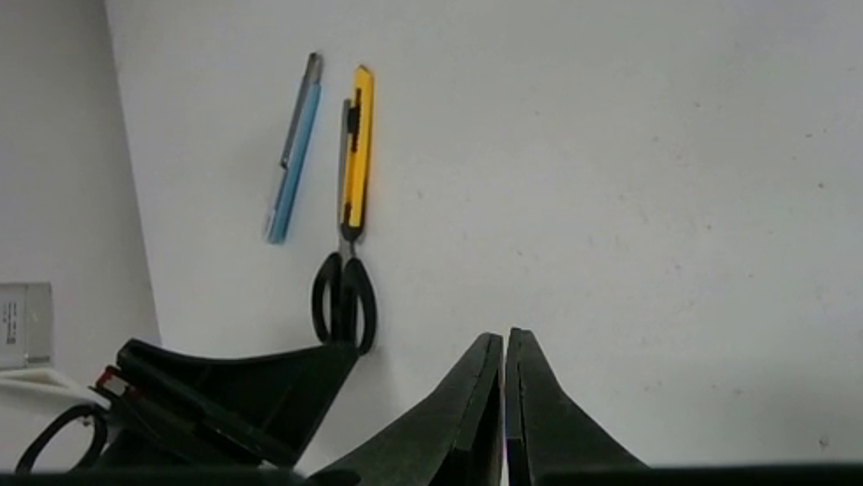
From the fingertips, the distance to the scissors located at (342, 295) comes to 30 centimeters.
